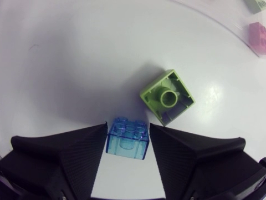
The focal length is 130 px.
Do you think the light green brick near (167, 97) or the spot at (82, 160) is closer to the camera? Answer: The spot at (82, 160).
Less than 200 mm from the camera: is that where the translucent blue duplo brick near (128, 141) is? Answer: Yes.
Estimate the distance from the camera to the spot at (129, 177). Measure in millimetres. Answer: 137 mm.
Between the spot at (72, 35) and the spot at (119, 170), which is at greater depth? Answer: The spot at (119, 170).
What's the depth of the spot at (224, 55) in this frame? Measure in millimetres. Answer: 100 mm.
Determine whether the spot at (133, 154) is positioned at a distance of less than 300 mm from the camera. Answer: Yes.
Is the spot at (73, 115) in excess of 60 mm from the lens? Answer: Yes.
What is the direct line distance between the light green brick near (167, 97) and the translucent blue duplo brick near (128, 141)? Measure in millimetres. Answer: 51 mm.
